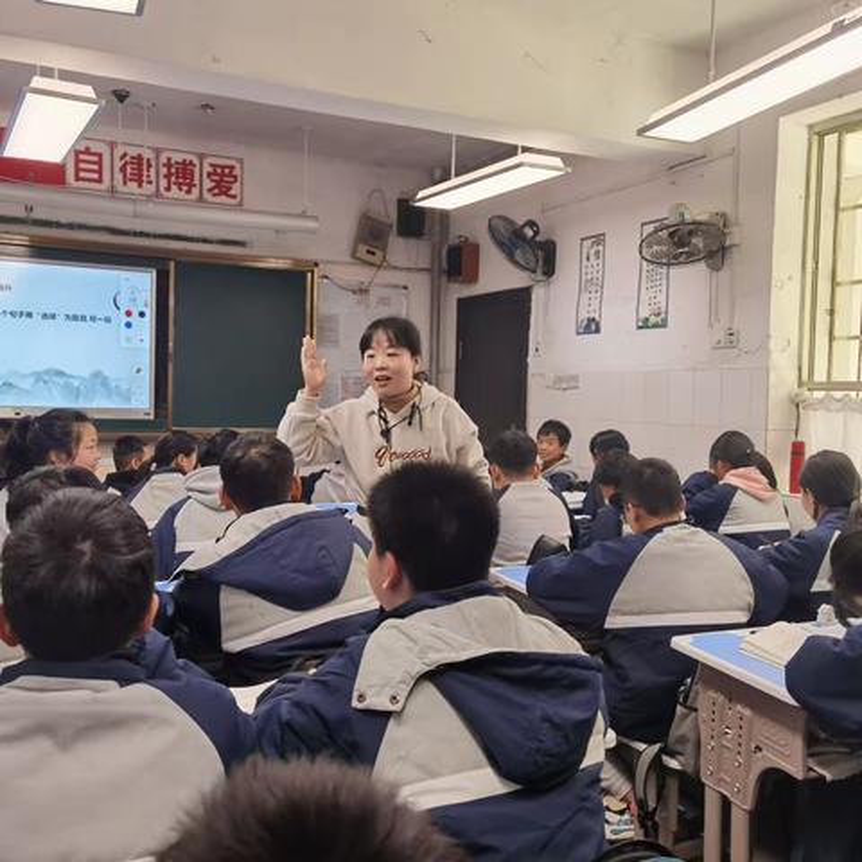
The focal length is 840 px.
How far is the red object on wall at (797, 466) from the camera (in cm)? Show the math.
Edge pixels: (798, 439), (795, 493)
Actual size ≈ 28.0 cm
Size in pixels = √((798 − 795)² + (493 − 439)²) = 54 px
Distance from the camera = focal length × actual size ÷ size in pixels = 840 × 28.0 ÷ 54 = 435.6 cm
